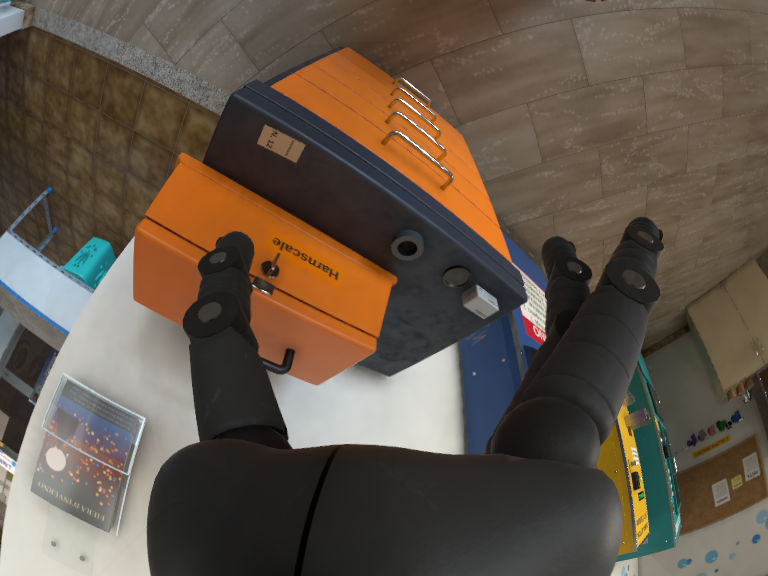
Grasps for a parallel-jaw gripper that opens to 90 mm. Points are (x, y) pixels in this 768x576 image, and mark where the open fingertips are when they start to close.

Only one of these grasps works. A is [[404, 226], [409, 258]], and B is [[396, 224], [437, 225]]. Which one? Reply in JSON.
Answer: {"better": "A", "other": "misses"}

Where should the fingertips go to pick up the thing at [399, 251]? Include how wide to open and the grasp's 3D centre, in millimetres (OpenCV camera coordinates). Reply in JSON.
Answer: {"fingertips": [[388, 229], [425, 255]], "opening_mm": 75, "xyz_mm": [36, -68, 469]}

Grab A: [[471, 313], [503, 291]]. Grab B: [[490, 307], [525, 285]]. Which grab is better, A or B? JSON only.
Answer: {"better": "A", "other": "finger_hits_object"}

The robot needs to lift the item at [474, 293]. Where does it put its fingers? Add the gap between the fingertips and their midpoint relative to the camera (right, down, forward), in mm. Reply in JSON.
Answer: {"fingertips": [[458, 296], [499, 300]], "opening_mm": 80, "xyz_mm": [172, 19, 549]}

